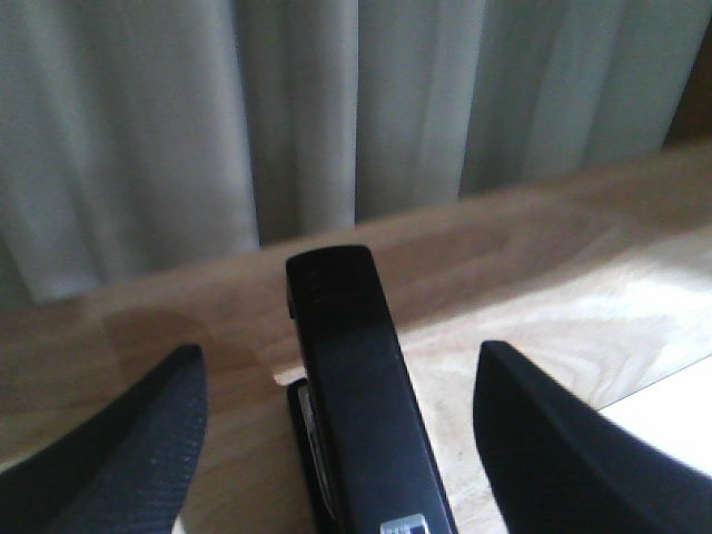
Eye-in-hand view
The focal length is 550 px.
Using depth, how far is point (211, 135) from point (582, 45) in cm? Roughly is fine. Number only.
31
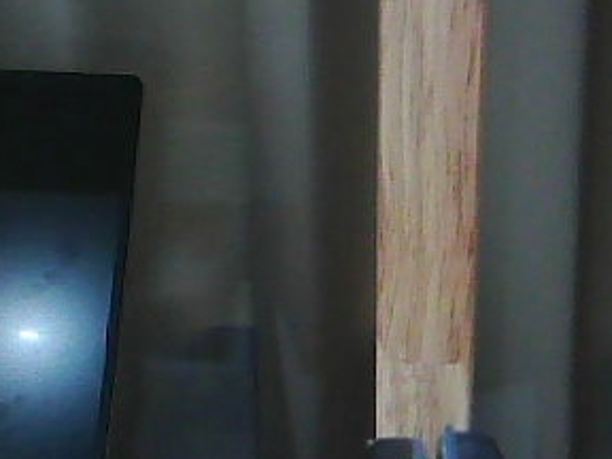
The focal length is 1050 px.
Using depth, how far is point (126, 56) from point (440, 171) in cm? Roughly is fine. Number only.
40
